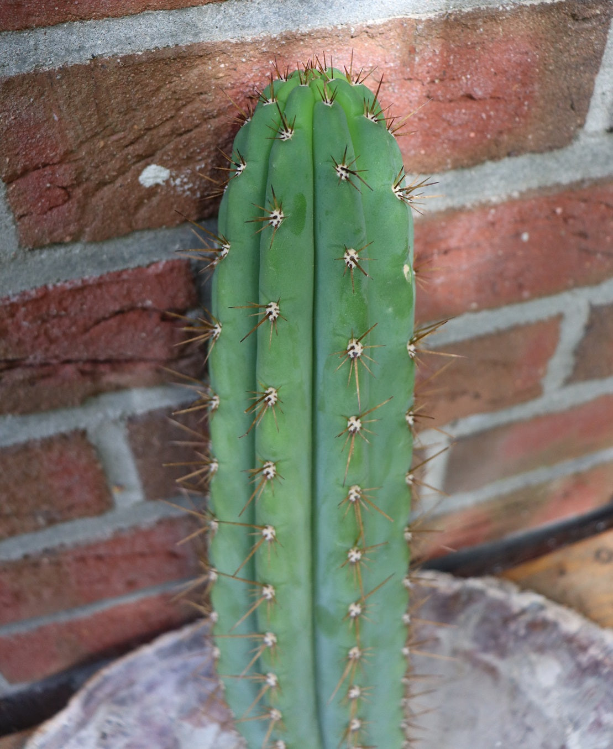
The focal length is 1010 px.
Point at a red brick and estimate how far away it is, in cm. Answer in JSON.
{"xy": [486, 371], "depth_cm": 76.5}
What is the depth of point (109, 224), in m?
0.618
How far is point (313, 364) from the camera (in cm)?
56.3
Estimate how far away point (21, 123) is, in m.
0.578
